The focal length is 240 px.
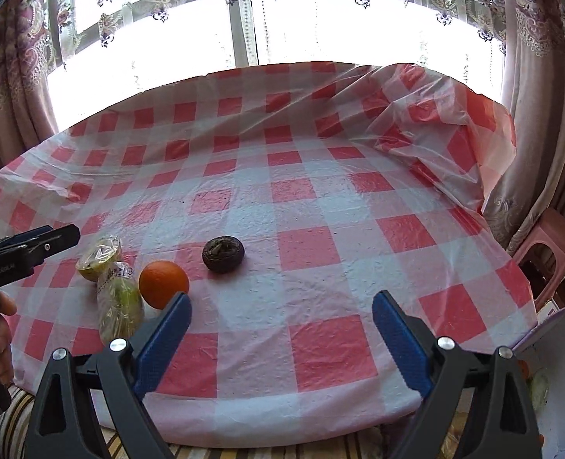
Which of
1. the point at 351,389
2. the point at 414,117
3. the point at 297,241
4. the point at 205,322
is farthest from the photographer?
the point at 414,117

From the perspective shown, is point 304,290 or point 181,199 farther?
point 181,199

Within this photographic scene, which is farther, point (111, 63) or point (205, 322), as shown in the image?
point (111, 63)

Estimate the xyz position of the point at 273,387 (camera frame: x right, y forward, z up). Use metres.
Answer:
(-0.006, 0.140, -0.109)

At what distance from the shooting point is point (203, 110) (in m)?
0.500

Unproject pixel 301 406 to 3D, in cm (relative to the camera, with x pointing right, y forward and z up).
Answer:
(1.2, 12.6, -11.7)

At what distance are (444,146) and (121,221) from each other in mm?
498

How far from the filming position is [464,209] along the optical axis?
0.805ft

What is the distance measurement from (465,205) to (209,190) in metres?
0.363

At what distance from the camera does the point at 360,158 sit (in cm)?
39.1

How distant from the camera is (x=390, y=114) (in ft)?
1.190

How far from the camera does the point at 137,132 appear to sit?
48.3 centimetres

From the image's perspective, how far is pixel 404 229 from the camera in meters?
0.246

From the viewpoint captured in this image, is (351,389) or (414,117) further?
(414,117)

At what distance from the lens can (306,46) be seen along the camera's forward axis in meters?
0.514

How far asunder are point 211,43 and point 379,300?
77.8 cm

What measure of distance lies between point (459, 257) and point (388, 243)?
3.32 inches

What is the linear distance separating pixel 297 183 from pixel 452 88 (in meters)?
0.273

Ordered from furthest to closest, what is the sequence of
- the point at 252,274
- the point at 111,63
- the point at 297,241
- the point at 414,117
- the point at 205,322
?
the point at 111,63, the point at 414,117, the point at 297,241, the point at 252,274, the point at 205,322

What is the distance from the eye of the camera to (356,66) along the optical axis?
1.472ft

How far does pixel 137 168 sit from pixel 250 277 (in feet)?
1.369

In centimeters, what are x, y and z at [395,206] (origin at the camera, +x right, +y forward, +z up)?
(14.2, 28.0, 2.9)

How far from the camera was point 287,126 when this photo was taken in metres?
0.496
